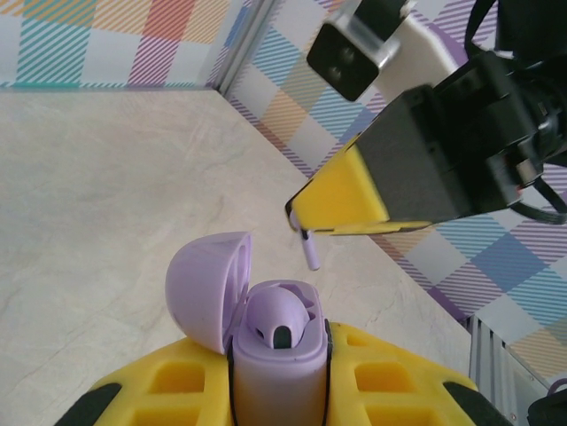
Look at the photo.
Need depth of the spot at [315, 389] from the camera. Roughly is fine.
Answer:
~66 mm
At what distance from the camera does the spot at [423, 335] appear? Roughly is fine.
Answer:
~552 mm
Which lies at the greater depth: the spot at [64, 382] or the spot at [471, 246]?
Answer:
the spot at [471, 246]
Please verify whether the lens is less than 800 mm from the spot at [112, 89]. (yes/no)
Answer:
yes
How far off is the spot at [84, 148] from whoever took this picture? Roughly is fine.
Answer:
~432 mm
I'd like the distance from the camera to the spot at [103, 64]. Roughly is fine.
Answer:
~540 mm
